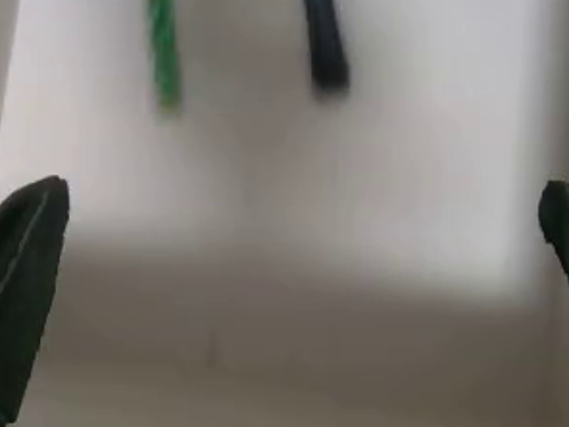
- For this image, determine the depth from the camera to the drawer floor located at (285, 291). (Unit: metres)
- 0.364 m.
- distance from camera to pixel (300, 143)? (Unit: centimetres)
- 37.0 cm.
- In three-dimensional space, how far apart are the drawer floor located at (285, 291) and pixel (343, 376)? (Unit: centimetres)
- 5.9 cm.
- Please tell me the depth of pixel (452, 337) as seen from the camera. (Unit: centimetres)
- 36.3 cm.
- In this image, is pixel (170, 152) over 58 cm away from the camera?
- No.
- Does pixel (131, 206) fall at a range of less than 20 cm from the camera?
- No.
